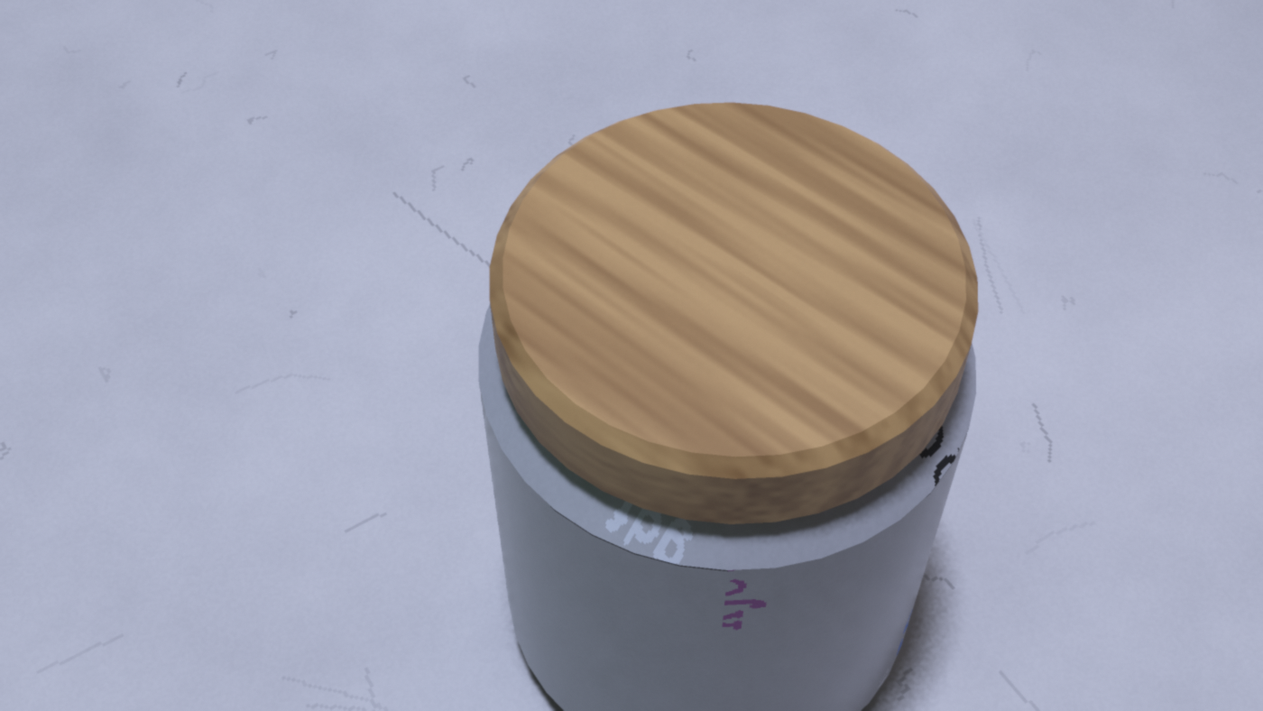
Question: Work out which of the point at (413, 697) and the jar at pixel (723, 409) is closer to the camera.
Answer: the jar at pixel (723, 409)

Question: Depth estimate for the point at (1063, 64), please.
Answer: 37 cm

Question: Need the farther of the point at (551, 609) and the point at (1105, 591) from the camera.
Answer: the point at (1105, 591)

Question: Can you tell me which is farther away, the point at (598, 252) or the point at (1039, 605)?
Answer: the point at (1039, 605)

Question: Say the depth of the point at (352, 413).
Answer: 31 cm

Question: The point at (1063, 64) to the jar at pixel (723, 409), how far?
Answer: 22 cm

